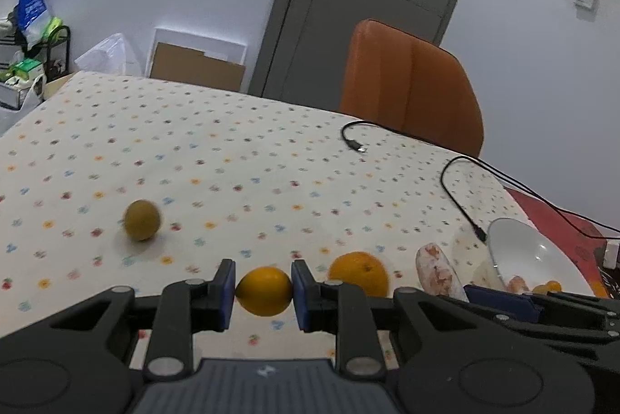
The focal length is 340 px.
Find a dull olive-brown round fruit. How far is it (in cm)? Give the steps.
Location: (142, 221)
Endpoints: (142, 199), (142, 242)
Apparent size = 242 - 199 = 43 px
Real size ≈ 2.8 cm
Distance from the camera = focal length * real size / apparent size = 340 * 2.8 / 43 = 22.1 cm
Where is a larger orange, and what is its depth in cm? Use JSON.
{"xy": [358, 274], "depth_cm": 20.0}
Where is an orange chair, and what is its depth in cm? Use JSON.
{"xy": [410, 89], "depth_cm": 66.1}
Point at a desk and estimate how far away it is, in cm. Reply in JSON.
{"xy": [224, 166], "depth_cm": 30.8}
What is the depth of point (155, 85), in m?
0.418
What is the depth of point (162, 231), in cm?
22.6
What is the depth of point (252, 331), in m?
0.183
